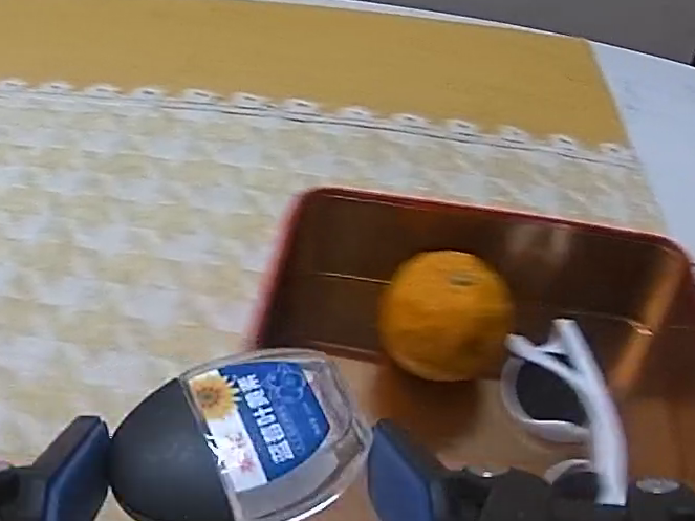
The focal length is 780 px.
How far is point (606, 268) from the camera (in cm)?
33.3
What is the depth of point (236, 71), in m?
0.548
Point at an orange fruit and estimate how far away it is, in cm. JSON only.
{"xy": [448, 311], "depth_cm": 29.5}
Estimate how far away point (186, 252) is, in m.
0.407
